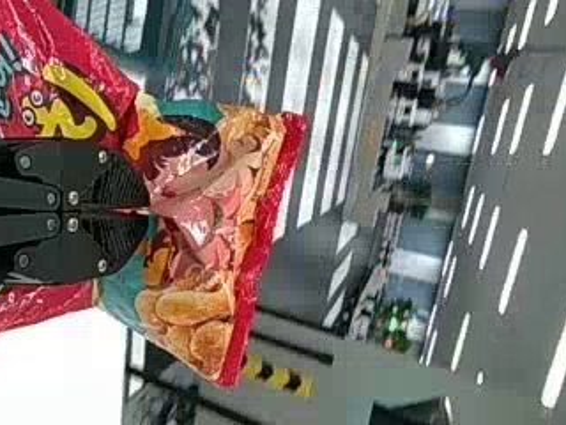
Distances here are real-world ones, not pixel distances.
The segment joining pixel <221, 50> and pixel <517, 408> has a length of 9 feet.
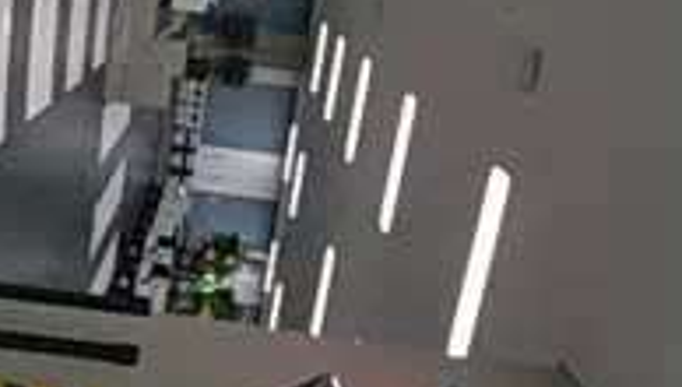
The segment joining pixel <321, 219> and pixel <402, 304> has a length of 14 feet.
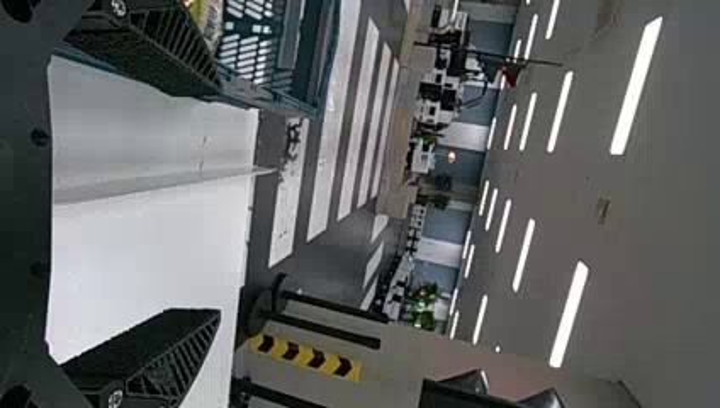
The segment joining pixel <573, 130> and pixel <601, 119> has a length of 3 feet.
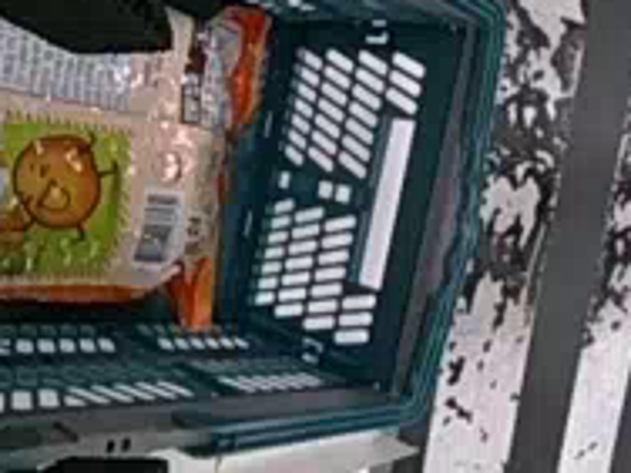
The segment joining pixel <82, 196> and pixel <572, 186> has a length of 6 feet.
